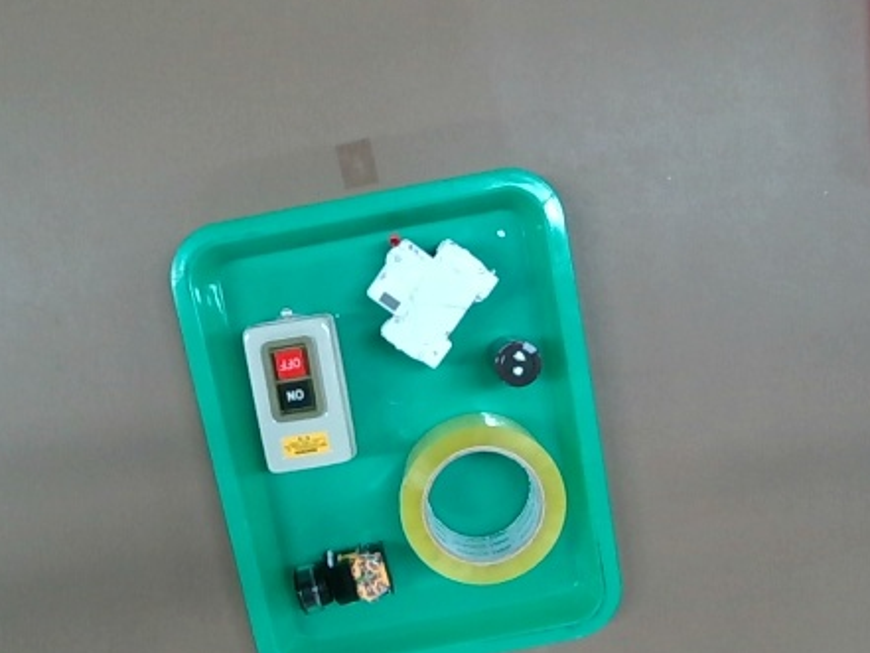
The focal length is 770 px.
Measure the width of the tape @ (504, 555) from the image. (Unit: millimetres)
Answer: around 115 millimetres
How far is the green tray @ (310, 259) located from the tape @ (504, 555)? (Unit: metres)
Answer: around 0.243 metres
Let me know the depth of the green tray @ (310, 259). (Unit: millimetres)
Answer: around 528 millimetres
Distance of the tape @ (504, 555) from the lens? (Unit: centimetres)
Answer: around 52.2 centimetres
